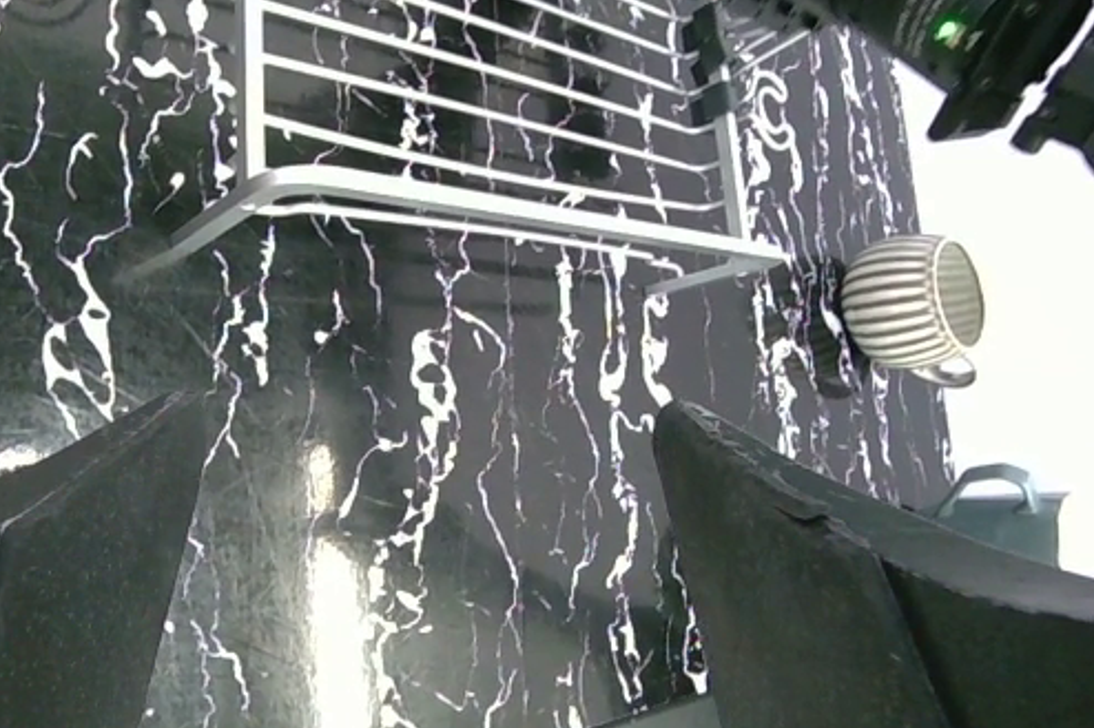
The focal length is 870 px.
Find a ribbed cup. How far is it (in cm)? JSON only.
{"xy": [911, 306], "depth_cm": 61.1}
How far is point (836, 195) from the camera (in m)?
0.696
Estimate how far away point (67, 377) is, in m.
0.316
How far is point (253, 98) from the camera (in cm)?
30.3
